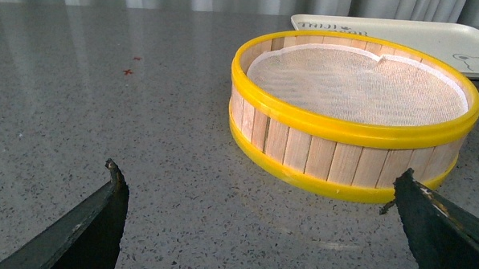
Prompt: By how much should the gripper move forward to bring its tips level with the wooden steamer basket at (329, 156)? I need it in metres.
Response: 0.10 m.

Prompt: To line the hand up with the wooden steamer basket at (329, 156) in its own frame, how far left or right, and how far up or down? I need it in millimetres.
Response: Right: 61 mm; down: 65 mm.

